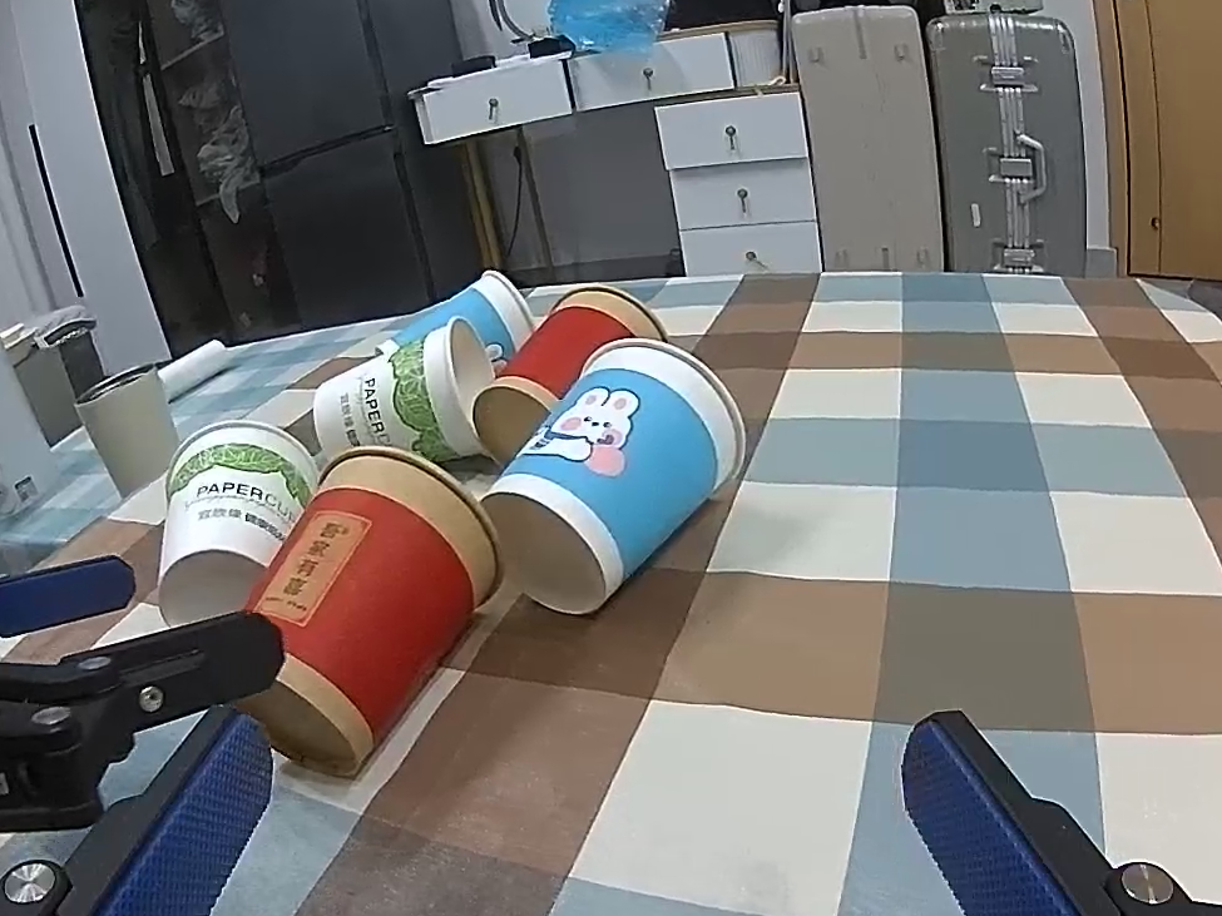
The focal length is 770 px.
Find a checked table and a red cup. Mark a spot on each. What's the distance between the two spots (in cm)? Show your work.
Checked table: pixel (989, 592), depth ≈ 23.5 cm
Red cup: pixel (375, 605), depth ≈ 21.6 cm
Gap in the image plane ≈ 19.8 cm
Depth gap = 23.5 - 21.6 = 1.9 cm
Total distance = √(gap in the image plane² + depth gap²) = √(19.8² + 1.9²) = 19.9 cm
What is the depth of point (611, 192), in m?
2.587
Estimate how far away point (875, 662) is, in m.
0.220
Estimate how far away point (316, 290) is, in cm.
257.2
